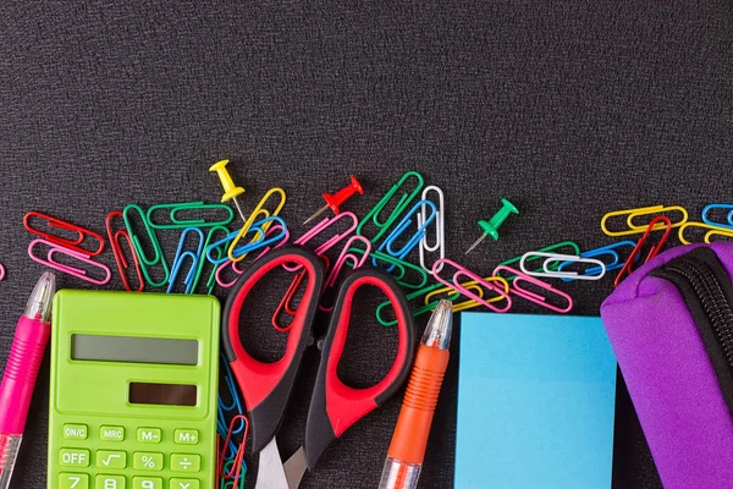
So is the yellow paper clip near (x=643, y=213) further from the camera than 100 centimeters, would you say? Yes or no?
no
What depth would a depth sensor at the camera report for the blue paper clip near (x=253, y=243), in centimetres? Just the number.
40
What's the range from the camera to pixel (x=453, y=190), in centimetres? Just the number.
40
